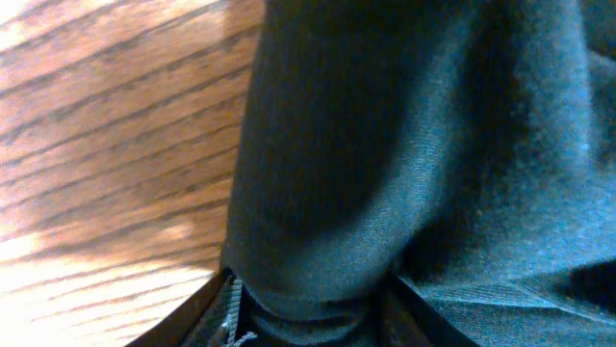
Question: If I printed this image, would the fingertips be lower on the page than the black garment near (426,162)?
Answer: Yes.

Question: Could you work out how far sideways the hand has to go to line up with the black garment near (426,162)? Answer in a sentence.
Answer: Seen from the wrist camera, the black garment near (426,162) is offset from the fingertips by 0.031 metres right.

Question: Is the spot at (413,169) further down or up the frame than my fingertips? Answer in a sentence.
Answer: In the frame, the spot at (413,169) appears further up.

